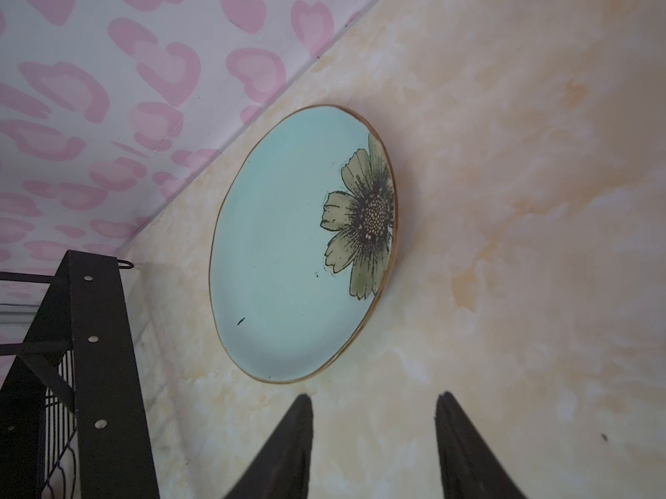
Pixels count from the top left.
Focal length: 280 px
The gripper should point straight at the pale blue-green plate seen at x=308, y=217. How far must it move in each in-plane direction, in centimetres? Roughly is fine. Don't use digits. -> Five centimetres left, then one centimetre up
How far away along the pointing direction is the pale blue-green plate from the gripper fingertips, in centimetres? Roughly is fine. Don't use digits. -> Sixteen centimetres
